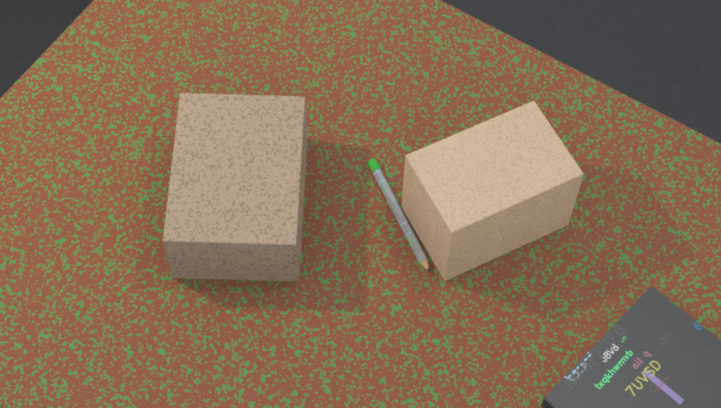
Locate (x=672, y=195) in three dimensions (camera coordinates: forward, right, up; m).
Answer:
(1.244, 0.299, 0.008)

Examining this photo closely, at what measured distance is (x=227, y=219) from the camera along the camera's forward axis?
1.143 m

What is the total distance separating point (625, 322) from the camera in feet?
3.800

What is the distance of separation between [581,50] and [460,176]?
3.731 ft

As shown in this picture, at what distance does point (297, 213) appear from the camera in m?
1.147

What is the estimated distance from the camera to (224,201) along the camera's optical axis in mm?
1153

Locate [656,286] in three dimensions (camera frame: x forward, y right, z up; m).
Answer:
(1.197, 0.274, -0.077)

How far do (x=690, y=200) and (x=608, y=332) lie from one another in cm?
17.6

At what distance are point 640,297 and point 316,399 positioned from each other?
0.306 m

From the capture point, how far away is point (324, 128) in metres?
1.279

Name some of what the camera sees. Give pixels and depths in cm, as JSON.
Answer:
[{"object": "box", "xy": [490, 189], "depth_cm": 113.5}]

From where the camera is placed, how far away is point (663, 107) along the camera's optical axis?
2.159 m

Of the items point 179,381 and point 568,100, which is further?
point 568,100

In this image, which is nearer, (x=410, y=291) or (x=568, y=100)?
(x=410, y=291)

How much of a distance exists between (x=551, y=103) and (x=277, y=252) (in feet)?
1.102

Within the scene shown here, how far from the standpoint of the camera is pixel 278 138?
1.185 m

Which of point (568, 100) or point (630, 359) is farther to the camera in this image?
point (568, 100)

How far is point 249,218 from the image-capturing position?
3.754 feet
